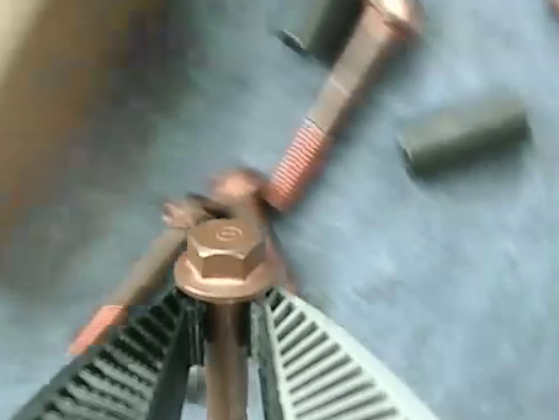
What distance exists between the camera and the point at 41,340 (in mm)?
203

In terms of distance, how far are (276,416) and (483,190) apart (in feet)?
0.372

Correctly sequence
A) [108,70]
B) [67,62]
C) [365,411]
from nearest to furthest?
[365,411], [67,62], [108,70]

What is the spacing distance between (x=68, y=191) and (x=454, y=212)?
0.133m

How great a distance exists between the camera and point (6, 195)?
17.9cm

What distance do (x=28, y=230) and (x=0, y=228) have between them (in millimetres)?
12

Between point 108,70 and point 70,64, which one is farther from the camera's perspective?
point 108,70

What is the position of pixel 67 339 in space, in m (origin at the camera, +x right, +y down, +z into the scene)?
(-0.078, 0.048, 0.201)

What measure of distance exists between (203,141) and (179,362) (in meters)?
0.097

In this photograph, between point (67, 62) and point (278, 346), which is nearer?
point (278, 346)

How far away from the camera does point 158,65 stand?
0.621 feet

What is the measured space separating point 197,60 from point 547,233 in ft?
0.405

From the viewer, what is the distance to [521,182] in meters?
0.175

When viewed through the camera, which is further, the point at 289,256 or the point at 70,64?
the point at 289,256

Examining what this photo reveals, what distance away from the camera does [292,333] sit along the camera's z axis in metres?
0.109

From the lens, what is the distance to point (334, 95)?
0.172 m

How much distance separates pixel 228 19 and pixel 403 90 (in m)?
0.062

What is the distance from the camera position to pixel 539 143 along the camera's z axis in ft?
0.567

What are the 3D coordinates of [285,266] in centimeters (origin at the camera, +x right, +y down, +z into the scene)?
(0.2, 1.8, 18.2)

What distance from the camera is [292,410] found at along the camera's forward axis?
90mm

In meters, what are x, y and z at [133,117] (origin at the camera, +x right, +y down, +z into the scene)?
(-0.051, -0.032, 0.192)

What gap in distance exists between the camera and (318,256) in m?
0.186

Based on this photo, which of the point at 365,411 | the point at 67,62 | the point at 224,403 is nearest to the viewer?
the point at 365,411
